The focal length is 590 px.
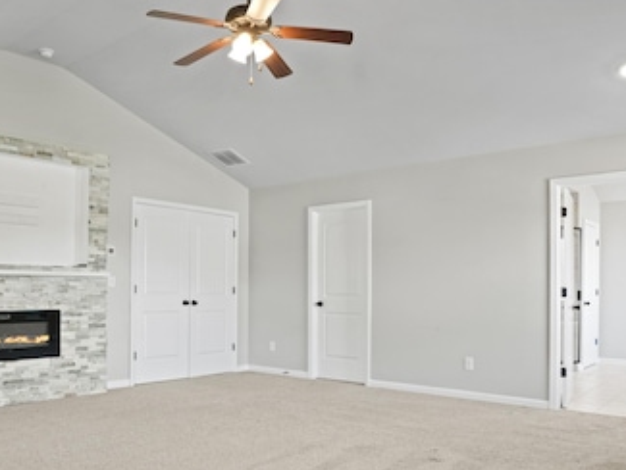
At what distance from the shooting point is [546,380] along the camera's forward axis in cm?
554

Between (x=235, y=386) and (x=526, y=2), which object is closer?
(x=526, y=2)

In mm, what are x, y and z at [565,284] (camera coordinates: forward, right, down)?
(5752, 2389, 487)

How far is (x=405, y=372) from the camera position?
255 inches

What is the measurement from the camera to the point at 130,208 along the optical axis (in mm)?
6597

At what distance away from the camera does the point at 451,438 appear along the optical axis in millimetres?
4310

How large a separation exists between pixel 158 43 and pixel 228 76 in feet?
2.31

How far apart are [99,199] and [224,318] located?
2349 mm

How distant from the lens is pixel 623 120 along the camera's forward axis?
518 cm

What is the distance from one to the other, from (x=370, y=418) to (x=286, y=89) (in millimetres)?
3098

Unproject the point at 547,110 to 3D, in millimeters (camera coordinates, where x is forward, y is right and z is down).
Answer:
(5235, 1972, -1028)

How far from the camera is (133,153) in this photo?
6672 mm

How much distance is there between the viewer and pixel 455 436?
4.37 m

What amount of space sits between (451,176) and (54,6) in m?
3.98

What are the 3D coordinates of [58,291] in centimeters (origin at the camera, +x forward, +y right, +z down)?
(580, -256, 58)

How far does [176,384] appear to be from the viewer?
661 cm

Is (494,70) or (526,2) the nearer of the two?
(526,2)

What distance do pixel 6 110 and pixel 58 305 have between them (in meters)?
1.93

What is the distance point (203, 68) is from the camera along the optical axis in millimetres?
5568

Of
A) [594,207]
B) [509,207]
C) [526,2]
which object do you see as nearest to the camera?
[526,2]

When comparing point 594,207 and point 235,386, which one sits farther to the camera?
point 594,207

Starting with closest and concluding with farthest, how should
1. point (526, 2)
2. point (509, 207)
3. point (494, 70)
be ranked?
point (526, 2) → point (494, 70) → point (509, 207)

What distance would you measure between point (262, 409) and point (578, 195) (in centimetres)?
473
